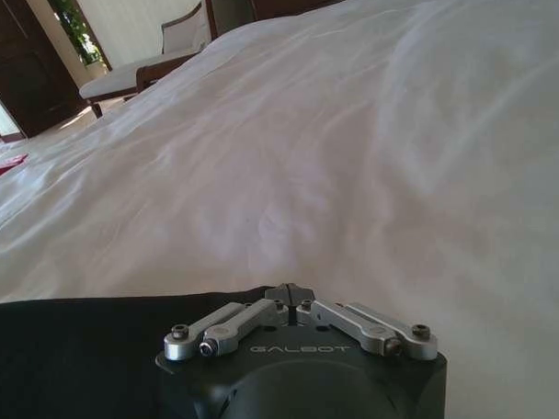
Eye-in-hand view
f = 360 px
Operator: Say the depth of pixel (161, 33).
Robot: 361 cm.
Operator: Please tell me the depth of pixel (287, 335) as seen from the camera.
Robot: The depth is 14 cm.
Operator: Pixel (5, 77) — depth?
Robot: Somewhere near 388 cm.
